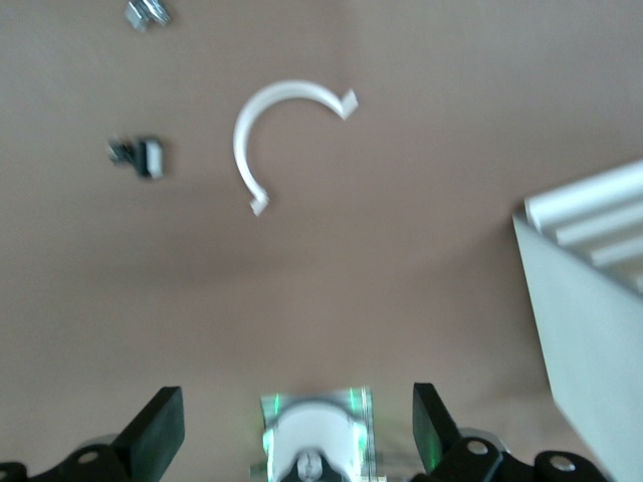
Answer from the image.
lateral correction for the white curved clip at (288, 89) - Left.
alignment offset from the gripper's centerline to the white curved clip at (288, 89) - 3 cm left, 23 cm up.
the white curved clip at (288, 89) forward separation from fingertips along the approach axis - 34 cm.
